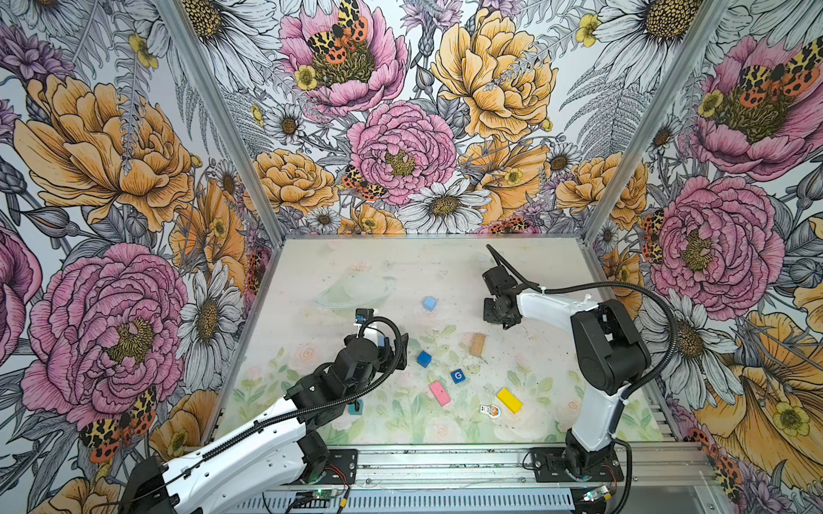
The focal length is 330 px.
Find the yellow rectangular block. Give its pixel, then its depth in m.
(505, 392), 0.859 m
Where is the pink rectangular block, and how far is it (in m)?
(438, 389), 0.864 m
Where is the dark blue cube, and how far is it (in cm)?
(423, 359), 91.3 cm
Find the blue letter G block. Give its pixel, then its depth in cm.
(457, 375), 88.2 cm
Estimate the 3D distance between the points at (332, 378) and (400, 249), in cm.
69.4
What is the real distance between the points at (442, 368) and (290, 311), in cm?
50.7
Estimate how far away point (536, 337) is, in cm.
97.2
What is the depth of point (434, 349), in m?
0.951
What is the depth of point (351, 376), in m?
0.571
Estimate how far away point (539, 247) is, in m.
1.212
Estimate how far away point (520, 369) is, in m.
0.911
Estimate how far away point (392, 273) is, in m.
1.133
